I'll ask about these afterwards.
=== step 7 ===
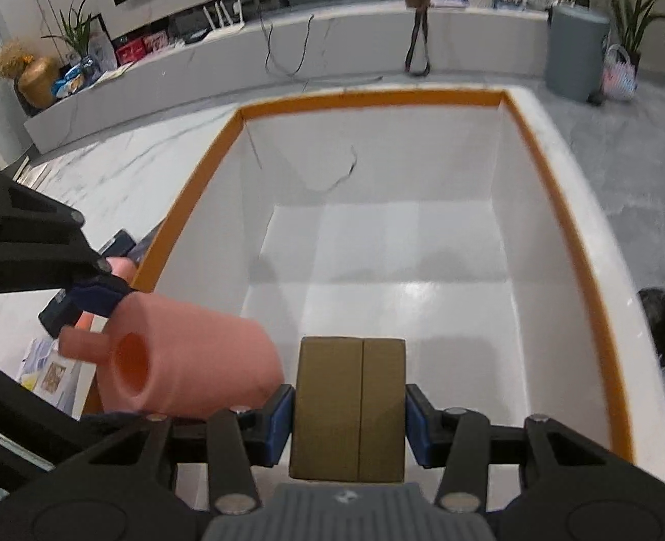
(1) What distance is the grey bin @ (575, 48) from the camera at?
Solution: 1.074 m
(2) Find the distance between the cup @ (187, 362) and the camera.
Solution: 0.139 m
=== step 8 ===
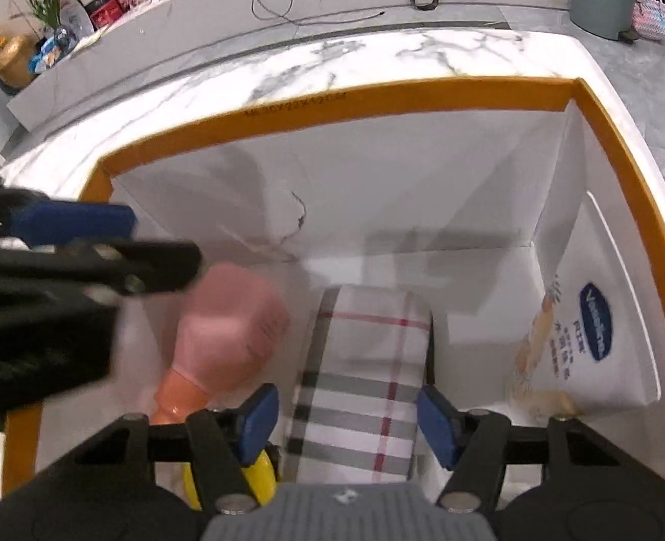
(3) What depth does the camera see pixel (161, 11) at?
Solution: 1.262 m
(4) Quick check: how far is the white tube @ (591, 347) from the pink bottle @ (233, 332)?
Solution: 0.148 m
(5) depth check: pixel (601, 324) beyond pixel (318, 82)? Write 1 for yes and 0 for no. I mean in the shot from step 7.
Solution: 0
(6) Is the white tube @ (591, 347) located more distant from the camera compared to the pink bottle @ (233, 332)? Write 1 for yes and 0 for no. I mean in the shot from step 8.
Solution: 0
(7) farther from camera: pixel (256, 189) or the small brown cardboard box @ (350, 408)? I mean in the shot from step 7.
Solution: Pixel (256, 189)
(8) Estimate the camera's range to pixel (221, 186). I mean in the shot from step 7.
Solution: 0.279 m
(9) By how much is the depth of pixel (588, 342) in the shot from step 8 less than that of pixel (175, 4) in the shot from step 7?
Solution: 1.437 m
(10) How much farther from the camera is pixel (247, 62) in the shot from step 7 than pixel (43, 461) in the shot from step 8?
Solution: 1.461 m
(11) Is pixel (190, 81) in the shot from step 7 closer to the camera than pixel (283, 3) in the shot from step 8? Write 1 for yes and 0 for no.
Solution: 0
